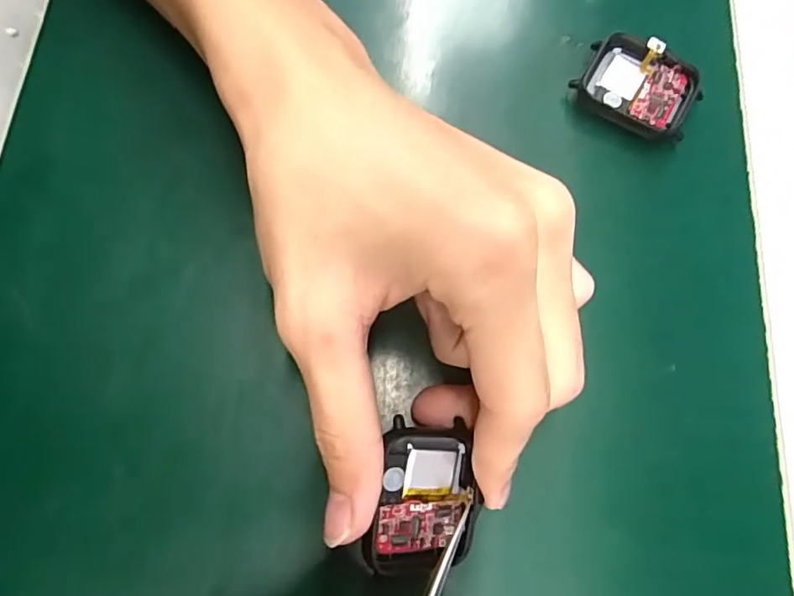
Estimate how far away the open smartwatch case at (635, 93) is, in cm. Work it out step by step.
Opposite edges: (591, 44), (701, 99)
True size ≈ 5.1 cm
Apparent size = √((701 − 591)² + (99 − 44)²) = 123 px
Focal length ≈ 550 px
Distance from the camera = focal length × true size / apparent size = 550 × 5.1 / 123 = 22.8 cm
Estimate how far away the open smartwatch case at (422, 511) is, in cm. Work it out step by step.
Opposite edges: (457, 417), (425, 572)
True size ≈ 5.0 cm
Apparent size = √((457 − 425)² + (572 − 417)²) = 158 px
Distance from the camera = focal length × true size / apparent size = 550 × 5.0 / 158 = 17.4 cm
